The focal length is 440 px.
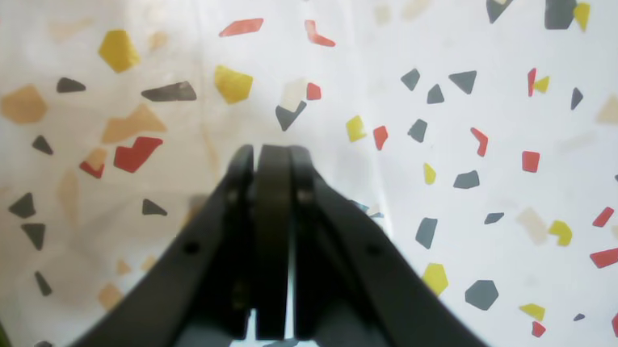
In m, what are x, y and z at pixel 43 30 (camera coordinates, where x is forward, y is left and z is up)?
(0.136, 0.082, 0.044)

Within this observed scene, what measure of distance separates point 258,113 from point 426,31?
65 mm

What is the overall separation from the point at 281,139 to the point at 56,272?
92mm

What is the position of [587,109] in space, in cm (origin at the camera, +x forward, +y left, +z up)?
(18.2, -10.8, 2.4)

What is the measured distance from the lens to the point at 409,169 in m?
0.170

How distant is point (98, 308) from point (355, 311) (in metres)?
0.116

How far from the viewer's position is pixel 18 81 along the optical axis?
137mm

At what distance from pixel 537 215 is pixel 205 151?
135 mm

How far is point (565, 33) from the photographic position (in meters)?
0.175

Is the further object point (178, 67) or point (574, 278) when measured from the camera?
point (574, 278)

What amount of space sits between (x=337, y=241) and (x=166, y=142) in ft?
0.281

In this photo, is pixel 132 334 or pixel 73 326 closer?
pixel 132 334

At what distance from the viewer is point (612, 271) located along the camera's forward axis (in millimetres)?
198

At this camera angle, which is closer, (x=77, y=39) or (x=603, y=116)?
(x=77, y=39)

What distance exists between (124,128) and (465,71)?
122mm

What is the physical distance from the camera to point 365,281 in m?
0.074

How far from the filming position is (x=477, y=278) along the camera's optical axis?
183mm

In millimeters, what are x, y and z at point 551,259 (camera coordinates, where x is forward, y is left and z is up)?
(189, -101, -37)

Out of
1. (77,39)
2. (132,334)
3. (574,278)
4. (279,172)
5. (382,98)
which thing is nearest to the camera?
(132,334)

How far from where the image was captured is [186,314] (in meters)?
0.066

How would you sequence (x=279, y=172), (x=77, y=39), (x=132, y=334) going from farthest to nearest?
(x=77, y=39)
(x=279, y=172)
(x=132, y=334)

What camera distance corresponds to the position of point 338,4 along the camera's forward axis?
156 millimetres

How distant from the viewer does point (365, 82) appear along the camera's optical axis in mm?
161
